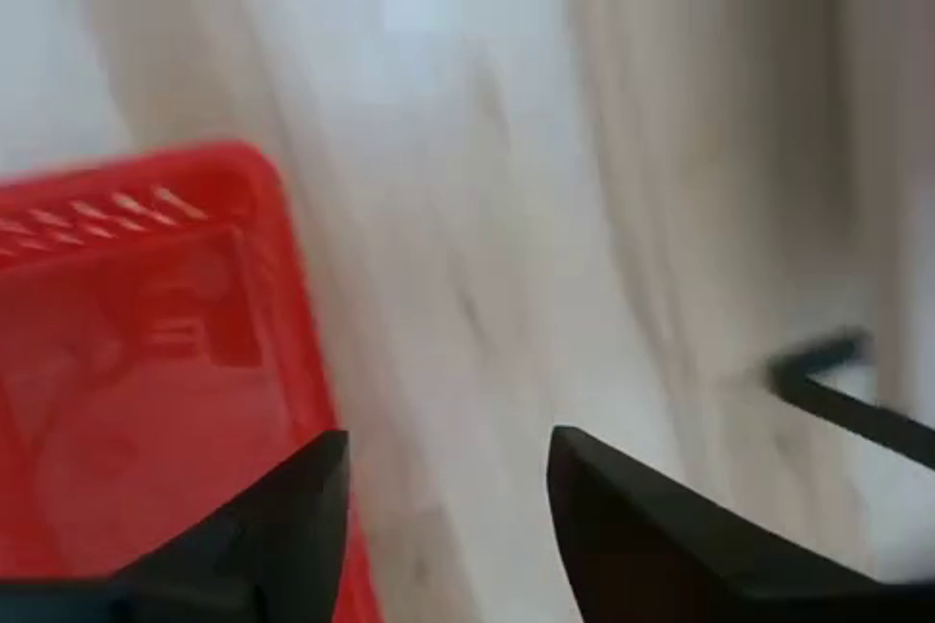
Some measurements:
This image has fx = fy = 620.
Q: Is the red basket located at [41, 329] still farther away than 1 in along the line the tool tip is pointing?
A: yep
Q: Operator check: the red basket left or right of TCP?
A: left
